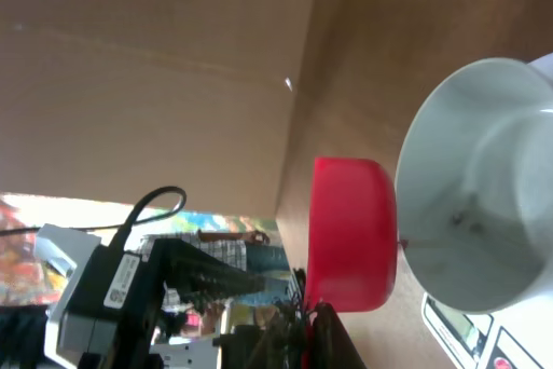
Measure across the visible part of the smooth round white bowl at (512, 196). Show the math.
Physical size ≈ 11.0 cm
Opposite edges: (459, 69), (546, 289)
Size in pixels = √((546 - 459)² + (289 - 69)²) = 237 px
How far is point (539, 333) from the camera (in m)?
0.190
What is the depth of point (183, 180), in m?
0.987
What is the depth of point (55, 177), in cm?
91.5
